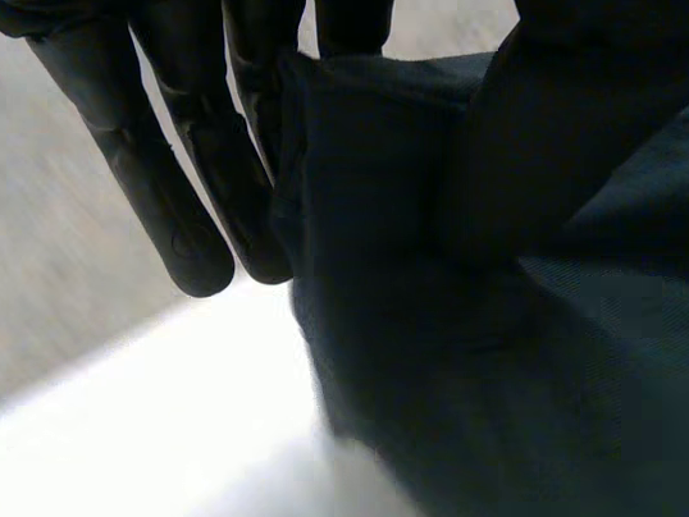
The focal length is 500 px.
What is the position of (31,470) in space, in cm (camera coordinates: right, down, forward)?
(-22.6, 15.3, 34.9)

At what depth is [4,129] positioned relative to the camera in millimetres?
473

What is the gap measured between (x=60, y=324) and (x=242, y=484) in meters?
0.363

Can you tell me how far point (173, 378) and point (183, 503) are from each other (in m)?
0.159

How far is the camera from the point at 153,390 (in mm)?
394

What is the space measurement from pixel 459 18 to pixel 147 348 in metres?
0.608

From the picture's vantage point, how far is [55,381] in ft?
1.658

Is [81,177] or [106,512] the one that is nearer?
[106,512]

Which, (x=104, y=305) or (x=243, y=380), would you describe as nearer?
(x=243, y=380)

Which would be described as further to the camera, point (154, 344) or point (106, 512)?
point (154, 344)

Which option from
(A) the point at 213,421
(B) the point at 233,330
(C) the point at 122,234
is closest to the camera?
(A) the point at 213,421

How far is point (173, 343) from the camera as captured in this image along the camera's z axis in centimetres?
47.8

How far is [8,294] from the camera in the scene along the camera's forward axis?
489 millimetres

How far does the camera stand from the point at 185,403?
0.353 metres

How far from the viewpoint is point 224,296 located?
1.812 ft

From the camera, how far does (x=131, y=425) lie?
353 mm

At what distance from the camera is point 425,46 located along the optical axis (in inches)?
27.75

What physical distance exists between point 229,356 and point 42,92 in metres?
0.324

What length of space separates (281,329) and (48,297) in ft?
0.889

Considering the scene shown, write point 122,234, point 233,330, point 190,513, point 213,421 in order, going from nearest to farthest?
point 190,513, point 213,421, point 233,330, point 122,234

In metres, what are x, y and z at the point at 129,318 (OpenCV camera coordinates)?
(-0.238, 0.066, 0.550)

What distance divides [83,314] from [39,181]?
142 millimetres

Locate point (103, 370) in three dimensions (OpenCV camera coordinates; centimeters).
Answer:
(-23.7, 11.0, 48.2)
